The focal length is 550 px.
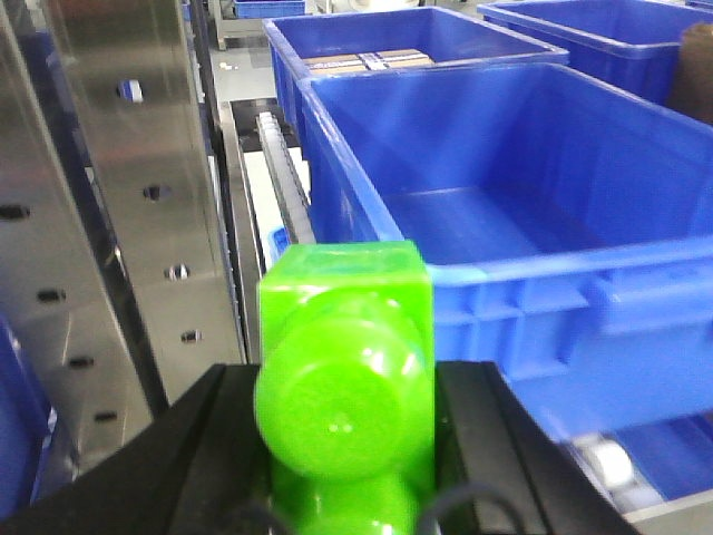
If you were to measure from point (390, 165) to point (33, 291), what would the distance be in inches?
19.14

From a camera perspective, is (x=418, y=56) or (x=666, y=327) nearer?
(x=666, y=327)

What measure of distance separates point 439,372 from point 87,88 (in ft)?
0.624

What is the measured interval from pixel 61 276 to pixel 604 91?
53.8 cm

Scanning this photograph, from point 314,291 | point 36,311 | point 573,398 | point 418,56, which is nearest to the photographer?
point 314,291

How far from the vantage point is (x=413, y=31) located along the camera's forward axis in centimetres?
108.3

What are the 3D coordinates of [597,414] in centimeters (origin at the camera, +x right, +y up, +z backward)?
(17.2, -11.3, -37.0)

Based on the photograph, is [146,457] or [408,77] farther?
[408,77]

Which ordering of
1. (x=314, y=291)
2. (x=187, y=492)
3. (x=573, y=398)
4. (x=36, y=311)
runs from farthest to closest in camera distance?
(x=573, y=398)
(x=36, y=311)
(x=314, y=291)
(x=187, y=492)

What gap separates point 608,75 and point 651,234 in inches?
10.63

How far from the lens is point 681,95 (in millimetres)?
697

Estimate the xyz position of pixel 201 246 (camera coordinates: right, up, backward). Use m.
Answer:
(-0.069, -0.001, -0.276)

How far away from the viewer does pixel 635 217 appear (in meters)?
0.550

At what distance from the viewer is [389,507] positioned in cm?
9.4

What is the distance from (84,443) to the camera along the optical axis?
34.1 centimetres

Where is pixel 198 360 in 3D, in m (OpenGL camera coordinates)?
(-0.081, -0.067, -0.318)

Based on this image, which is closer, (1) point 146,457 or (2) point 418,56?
(1) point 146,457

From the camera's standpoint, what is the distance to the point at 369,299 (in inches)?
3.90

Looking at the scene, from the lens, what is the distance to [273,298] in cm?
10.0

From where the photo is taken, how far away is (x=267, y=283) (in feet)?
0.334

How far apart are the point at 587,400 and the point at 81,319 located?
30.8 cm

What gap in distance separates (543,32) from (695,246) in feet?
1.962

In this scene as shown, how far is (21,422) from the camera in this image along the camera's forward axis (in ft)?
1.375
